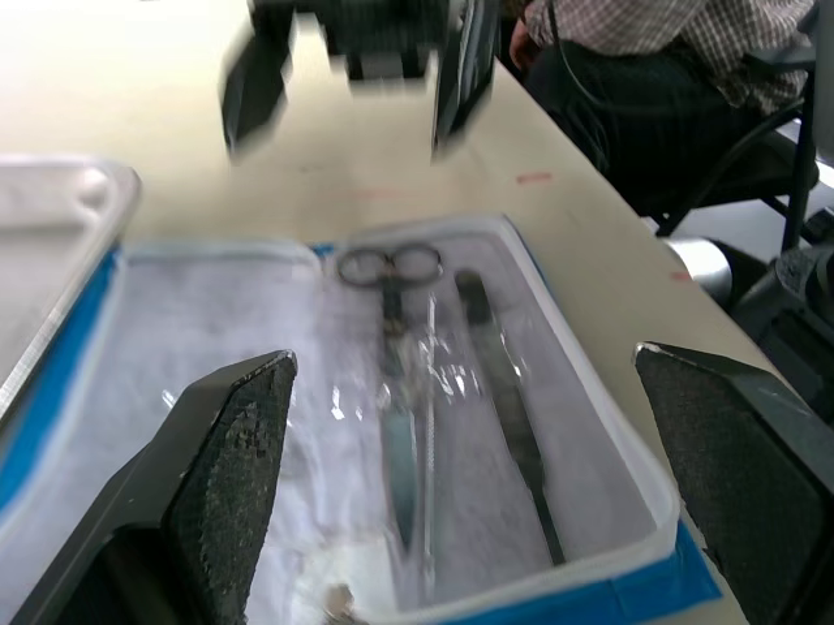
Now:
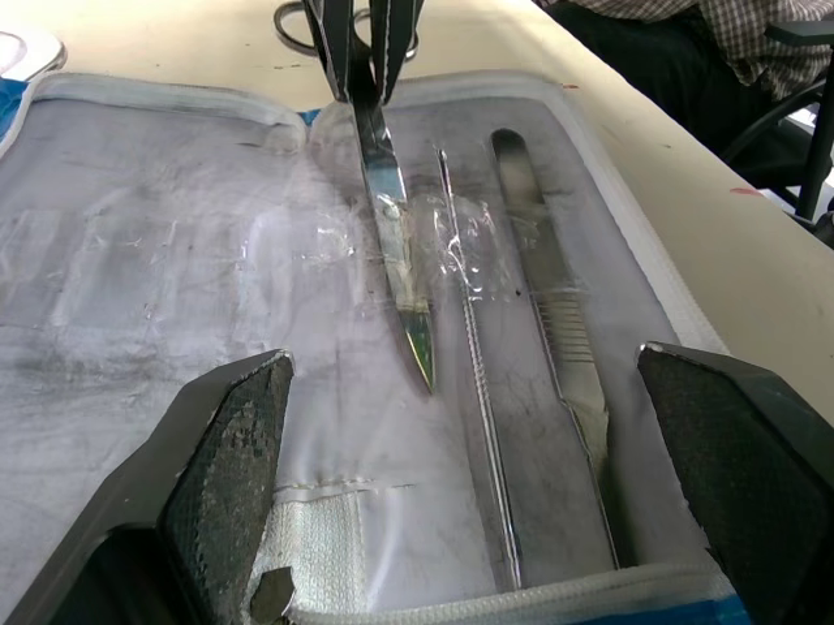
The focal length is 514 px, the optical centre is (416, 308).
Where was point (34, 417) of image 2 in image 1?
hidden
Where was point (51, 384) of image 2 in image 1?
hidden
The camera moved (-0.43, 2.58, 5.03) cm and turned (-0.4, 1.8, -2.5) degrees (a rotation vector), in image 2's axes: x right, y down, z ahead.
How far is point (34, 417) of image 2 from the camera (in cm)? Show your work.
In image 1: hidden, so can't triangulate
Estimated depth ≈ 9.7 cm
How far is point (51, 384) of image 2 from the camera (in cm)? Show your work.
In image 1: hidden, so can't triangulate
Estimated depth ≈ 10.3 cm
